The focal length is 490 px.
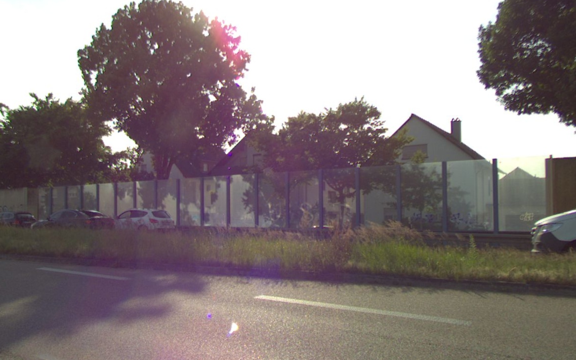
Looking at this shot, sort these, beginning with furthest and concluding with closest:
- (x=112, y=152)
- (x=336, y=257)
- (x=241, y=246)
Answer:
1. (x=112, y=152)
2. (x=241, y=246)
3. (x=336, y=257)

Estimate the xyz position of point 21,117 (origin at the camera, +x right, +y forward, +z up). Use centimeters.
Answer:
(-2607, 4558, 602)

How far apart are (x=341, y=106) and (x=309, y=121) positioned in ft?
7.25

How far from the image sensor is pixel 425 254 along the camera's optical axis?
981 cm

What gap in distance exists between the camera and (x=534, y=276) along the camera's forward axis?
8416mm

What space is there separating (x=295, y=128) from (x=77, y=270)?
21.5m

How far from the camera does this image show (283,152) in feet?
99.9

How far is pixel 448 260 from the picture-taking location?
946 cm

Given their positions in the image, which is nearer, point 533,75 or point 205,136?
point 533,75

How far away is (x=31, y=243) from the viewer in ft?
42.0

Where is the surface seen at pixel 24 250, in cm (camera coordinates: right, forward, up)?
(-707, 1238, -183)

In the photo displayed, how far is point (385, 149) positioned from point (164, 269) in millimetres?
22511

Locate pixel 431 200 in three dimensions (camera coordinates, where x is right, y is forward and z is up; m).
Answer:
(7.21, 26.42, -1.03)

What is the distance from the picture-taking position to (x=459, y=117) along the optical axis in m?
53.1

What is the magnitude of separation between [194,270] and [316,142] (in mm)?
18271

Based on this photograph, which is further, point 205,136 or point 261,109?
point 205,136

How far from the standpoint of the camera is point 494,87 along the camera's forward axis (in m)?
25.4

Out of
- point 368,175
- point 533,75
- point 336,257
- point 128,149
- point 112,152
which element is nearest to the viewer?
point 336,257

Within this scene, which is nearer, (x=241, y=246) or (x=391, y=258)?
(x=391, y=258)

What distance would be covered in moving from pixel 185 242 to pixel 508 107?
59.6ft

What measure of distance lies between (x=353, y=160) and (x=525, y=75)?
30.2 ft

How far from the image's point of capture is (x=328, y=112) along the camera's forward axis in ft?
99.7

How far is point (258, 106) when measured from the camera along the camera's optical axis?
36183 mm
